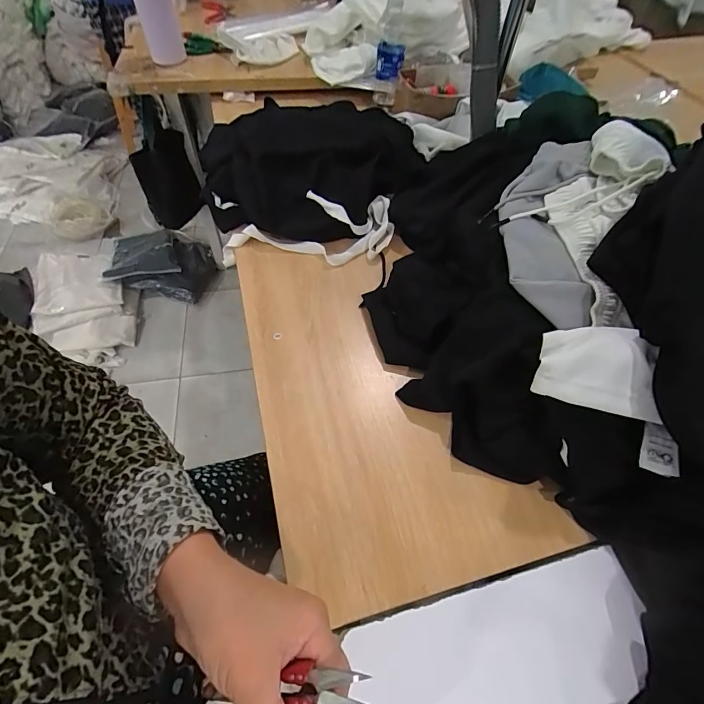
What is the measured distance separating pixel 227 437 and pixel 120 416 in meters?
0.949

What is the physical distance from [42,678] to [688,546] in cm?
44.8

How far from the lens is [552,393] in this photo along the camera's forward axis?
1.178 ft

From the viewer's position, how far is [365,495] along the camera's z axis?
1.392ft

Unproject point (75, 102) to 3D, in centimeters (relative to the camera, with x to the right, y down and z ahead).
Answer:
(-150.8, -135.6, 214.2)

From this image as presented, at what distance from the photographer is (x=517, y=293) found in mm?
437

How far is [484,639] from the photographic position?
34.6 centimetres

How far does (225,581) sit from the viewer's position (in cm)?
23.4

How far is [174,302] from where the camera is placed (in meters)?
1.496

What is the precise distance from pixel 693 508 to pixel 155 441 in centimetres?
45.1

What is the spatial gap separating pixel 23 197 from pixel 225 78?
147.5cm

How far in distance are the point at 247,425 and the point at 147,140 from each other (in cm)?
86.4

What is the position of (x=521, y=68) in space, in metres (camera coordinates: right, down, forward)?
(0.434, -0.728, 1.010)

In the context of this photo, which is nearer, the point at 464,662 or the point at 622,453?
the point at 464,662

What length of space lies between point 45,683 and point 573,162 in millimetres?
683

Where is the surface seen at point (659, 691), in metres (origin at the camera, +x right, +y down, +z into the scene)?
(0.242, 0.267, 0.310)

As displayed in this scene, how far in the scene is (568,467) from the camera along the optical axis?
0.418 meters

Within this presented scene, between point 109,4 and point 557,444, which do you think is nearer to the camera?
point 557,444

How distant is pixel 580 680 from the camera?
33.0 cm

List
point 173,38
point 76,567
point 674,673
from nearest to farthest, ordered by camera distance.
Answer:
point 76,567
point 674,673
point 173,38

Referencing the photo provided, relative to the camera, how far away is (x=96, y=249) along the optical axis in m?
1.584

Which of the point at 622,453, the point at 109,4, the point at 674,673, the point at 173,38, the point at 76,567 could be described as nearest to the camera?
the point at 76,567

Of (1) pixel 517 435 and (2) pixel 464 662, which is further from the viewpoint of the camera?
(1) pixel 517 435
